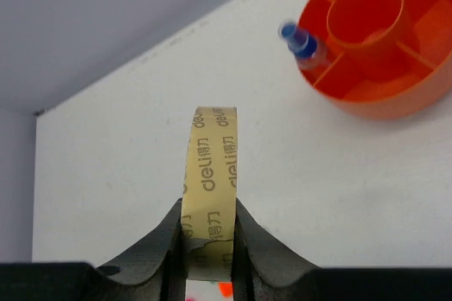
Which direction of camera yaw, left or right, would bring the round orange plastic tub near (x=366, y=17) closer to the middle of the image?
right
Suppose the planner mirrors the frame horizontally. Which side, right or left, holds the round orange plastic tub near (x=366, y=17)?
left
